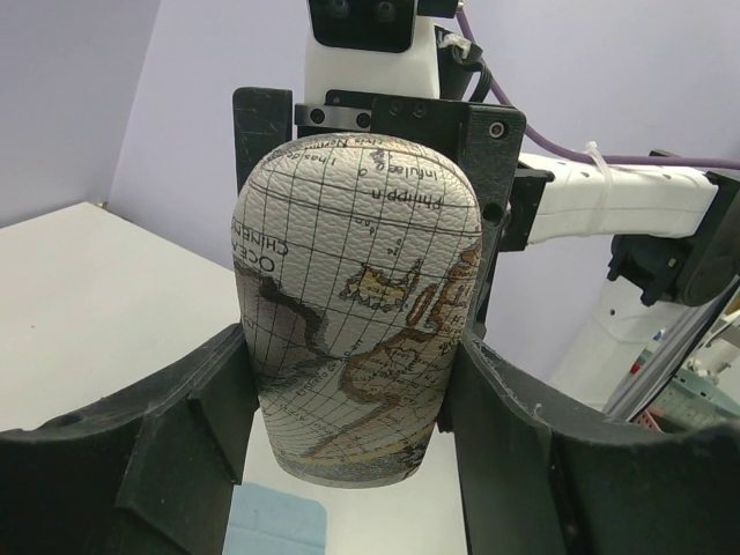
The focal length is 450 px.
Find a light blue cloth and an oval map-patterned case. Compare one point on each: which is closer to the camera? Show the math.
Light blue cloth: at (271, 520), depth: about 42.6 cm
Oval map-patterned case: at (355, 226), depth: about 9.8 cm
Compare the depths: 9.8 < 42.6
Closer: oval map-patterned case
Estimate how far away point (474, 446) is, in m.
0.10
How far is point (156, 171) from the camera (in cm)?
81.3
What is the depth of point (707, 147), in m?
0.69
